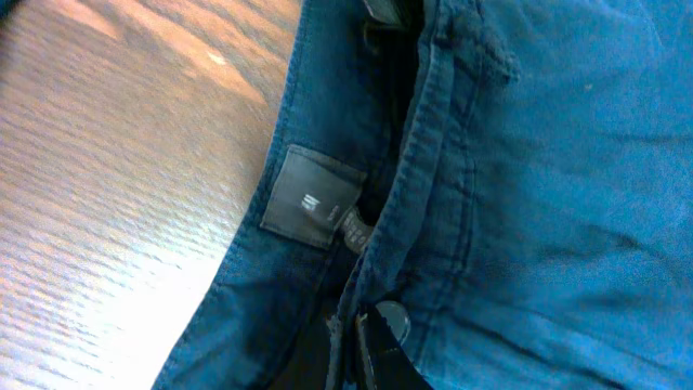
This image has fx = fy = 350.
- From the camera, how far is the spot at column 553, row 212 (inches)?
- Around 6.5 inches.
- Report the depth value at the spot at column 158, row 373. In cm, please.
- Around 13.5 centimeters.
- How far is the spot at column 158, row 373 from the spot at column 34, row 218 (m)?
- Around 0.075 meters.
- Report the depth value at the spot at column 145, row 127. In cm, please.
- Around 13.8 centimeters.
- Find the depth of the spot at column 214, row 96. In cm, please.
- Around 14.2 centimeters.
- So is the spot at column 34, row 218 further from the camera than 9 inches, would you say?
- No.
